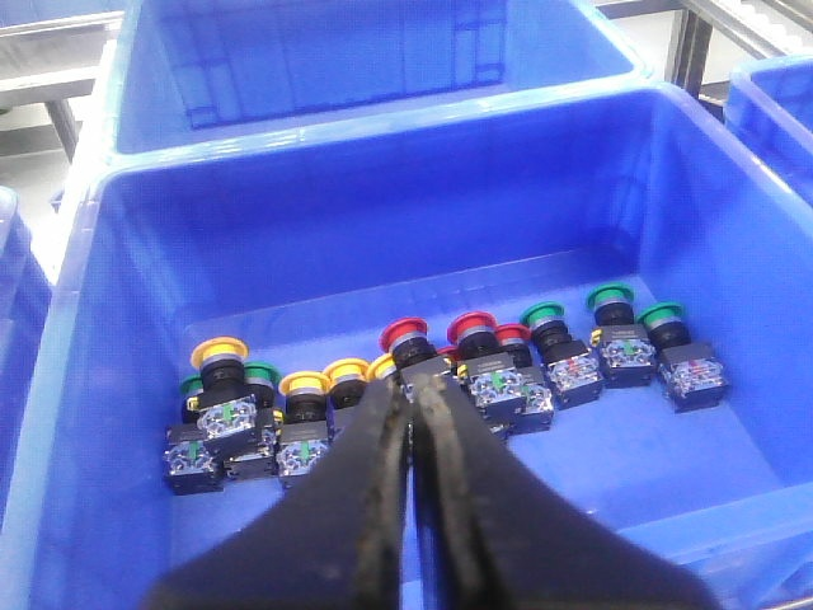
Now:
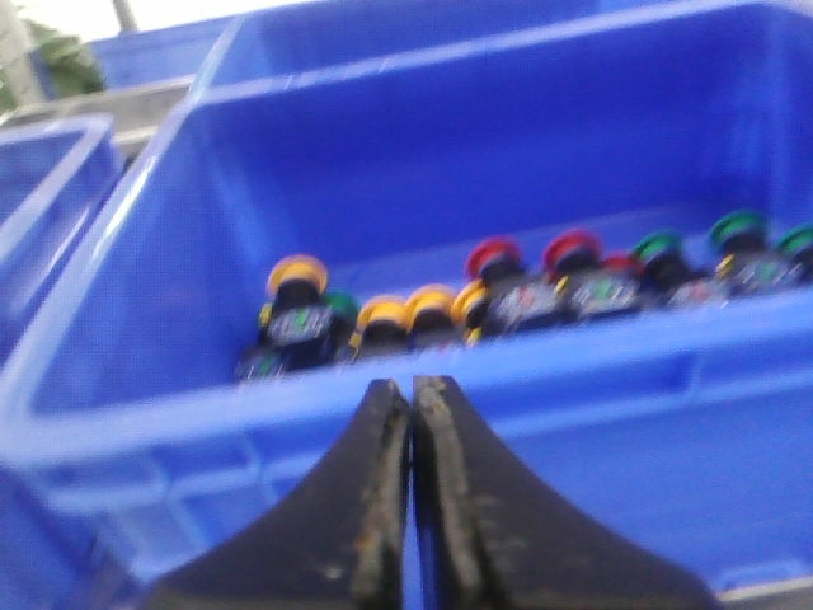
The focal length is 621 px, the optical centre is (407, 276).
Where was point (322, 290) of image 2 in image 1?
[244, 362]
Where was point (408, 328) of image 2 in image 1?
[327, 397]
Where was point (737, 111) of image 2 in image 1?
[620, 179]
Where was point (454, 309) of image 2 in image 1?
[369, 373]
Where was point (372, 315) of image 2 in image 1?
[292, 386]
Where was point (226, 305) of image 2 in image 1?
[151, 383]
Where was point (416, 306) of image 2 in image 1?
[333, 374]
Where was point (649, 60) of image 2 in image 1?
[548, 140]
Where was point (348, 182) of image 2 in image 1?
[265, 240]
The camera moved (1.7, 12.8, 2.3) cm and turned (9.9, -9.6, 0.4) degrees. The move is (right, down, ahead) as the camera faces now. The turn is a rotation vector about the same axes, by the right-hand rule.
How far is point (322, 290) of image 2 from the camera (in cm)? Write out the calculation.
In image 1: (244, 362)
Lens distortion: small
Without the rotation = (244, 362) rotated by (-9.9, 9.6, -0.4) degrees = (349, 472)
Shift in y = 472 - 290 = 182 px
Pixels from centre = 472 - 276 = 196 px
Depth = (focal length * move down - pixels from centre * move ahead) / shift = (621 * 12.8 - 196 * 2.3) / 182 = (7948.8 - 450.8) / 182 = 7498 / 182 = 41.2 cm
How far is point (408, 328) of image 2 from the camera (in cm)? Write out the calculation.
In image 1: (327, 397)
Lens distortion: small
Without the rotation = (327, 397) rotated by (-9.9, 9.6, -0.4) degrees = (432, 513)
Shift in y = 513 - 328 = 185 px
Pixels from centre = 513 - 276 = 237 px
Depth = (focal length * move down - pixels from centre * move ahead) / shift = (621 * 12.8 - 237 * 2.3) / 185 = (7948.8 - 545.1) / 185 = 7403.7 / 185 = 40.0 cm
